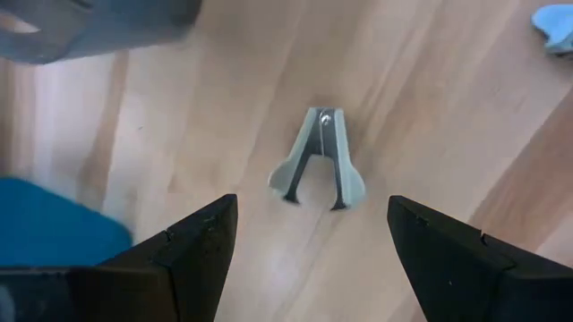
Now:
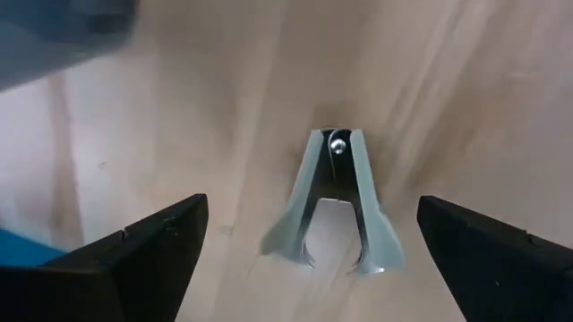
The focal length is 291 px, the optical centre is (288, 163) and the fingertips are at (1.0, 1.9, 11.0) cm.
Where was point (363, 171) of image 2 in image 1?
[341, 137]
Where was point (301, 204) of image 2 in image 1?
[297, 158]
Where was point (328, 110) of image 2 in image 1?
[320, 96]
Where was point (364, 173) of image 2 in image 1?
[342, 138]
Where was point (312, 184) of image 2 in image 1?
[306, 145]
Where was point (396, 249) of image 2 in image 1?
[361, 191]
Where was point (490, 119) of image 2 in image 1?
[424, 113]
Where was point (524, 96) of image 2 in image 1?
[444, 99]
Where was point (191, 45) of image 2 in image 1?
[232, 43]
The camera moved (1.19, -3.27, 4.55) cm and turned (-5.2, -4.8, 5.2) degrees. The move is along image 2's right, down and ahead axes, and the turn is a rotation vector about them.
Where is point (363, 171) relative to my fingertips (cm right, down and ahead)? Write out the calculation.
In image 1: (341, 137)
Lens distortion: small
With the camera's turn undone = (341, 137) rotated by (5.2, 4.8, -5.2) degrees = (364, 103)
Shift in y = 103 - 171 = -68 px
Pixels from centre = 103 - 163 = -60 px
Depth = (focal length × move down - pixels from centre × move ahead) / shift = (291 × (-3.27) - (-60) × 4.55) / (-68) = (-951.57 - (-273)) / (-68) = -678.57 / (-68) = 10.0 cm
Right of the camera = (x - centre x) × depth / focal length = (363 - 288) × 10.0 / 291 = 2.6 cm
Down from the camera = (y - centre y) × depth / focal length = (171 - 163) × 10.0 / 291 = 0.3 cm
From the fingertips = (right, down, depth) - fingertips = (2.6, 0.3, 10.0) - (1.0, 1.9, 11.0) = (1.6, -1.6, -1.0) cm
Would the fingertips close on that exact spot? no
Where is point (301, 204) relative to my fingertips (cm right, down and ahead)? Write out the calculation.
In image 1: (297, 158)
Lens distortion: small
With the camera's turn undone = (297, 158) rotated by (5.2, 4.8, -5.2) degrees = (320, 129)
Shift in y = 129 - 204 = -75 px
Pixels from centre = 129 - 163 = -34 px
Depth = (focal length × move down - pixels from centre × move ahead) / shift = (291 × (-3.27) - (-34) × 4.55) / (-75) = (-951.57 - (-154.7)) / (-75) = -796.87 / (-75) = 10.6 cm
Right of the camera = (x - centre x) × depth / focal length = (301 - 288) × 10.6 / 291 = 0.5 cm
Down from the camera = (y - centre y) × depth / focal length = (204 - 163) × 10.6 / 291 = 1.5 cm
From the fingertips = (right, down, depth) - fingertips = (0.5, 1.5, 10.6) - (1.0, 1.9, 11.0) = (-0.5, -0.4, -0.4) cm
Would the fingertips close on that exact spot? yes
